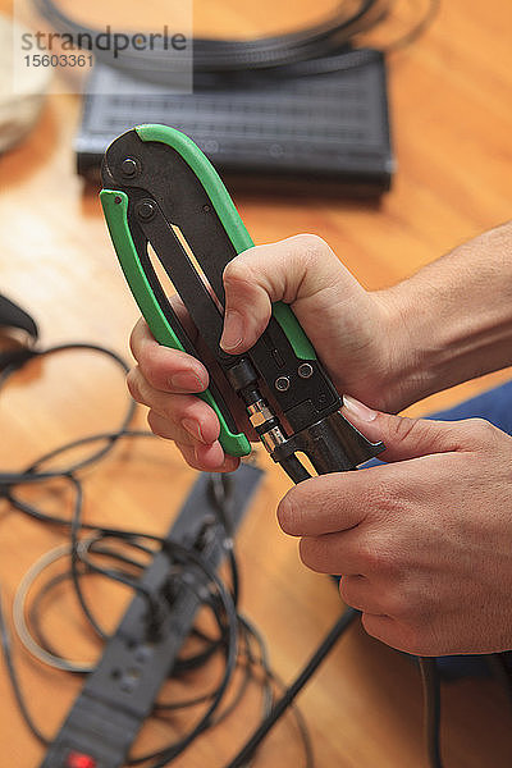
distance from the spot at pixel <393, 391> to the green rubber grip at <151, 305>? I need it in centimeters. Approx. 16.5cm
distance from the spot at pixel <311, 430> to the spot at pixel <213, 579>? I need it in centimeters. Approx. 15.3cm
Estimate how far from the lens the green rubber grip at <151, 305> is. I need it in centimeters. Approx. 60.1cm
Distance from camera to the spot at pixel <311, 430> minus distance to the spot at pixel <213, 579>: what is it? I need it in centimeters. Approx. -11.8cm
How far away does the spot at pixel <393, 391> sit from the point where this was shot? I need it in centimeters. Approx. 70.6cm
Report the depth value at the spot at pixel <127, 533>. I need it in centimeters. Approx. 73.1cm
